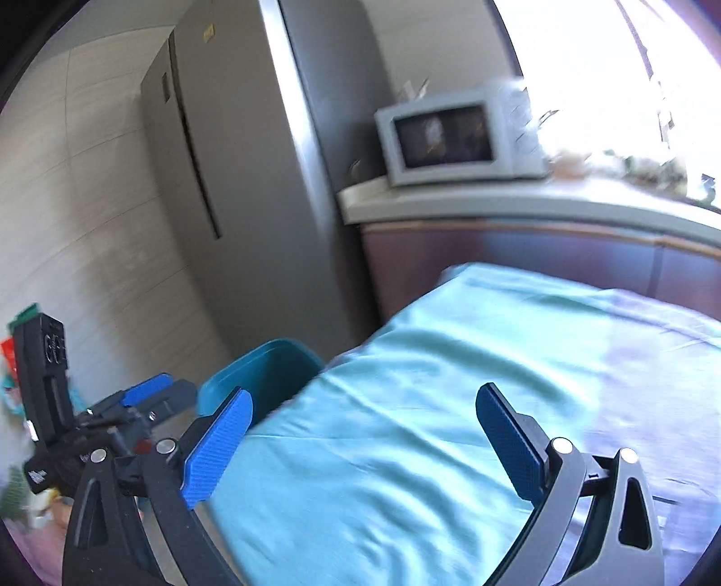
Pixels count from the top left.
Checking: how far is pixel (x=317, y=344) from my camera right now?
90.8cm

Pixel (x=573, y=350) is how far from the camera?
21.3cm

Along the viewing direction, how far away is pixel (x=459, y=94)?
52.1cm

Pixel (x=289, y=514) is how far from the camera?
15.4cm

